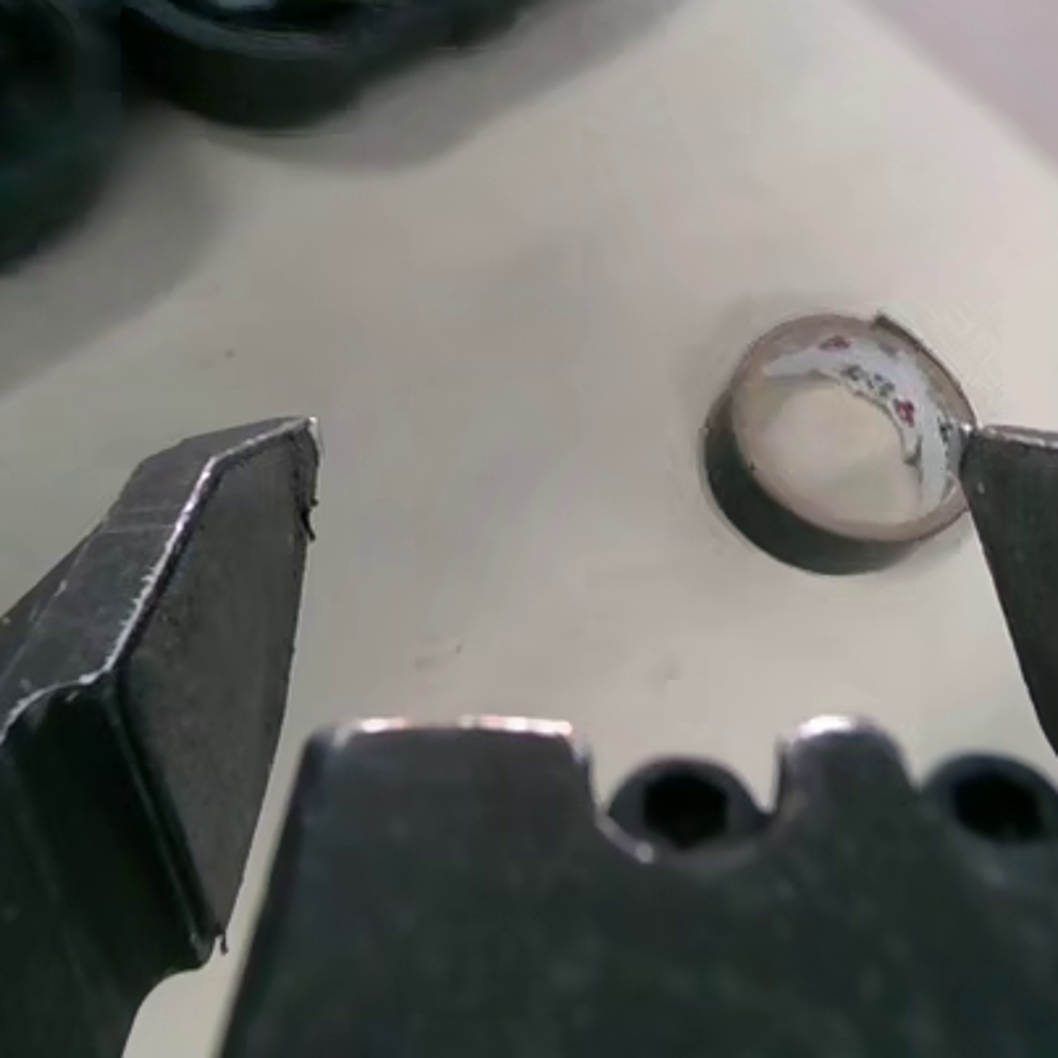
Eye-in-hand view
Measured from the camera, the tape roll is 0.21 meters away.
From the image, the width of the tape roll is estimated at 0.05 meters.
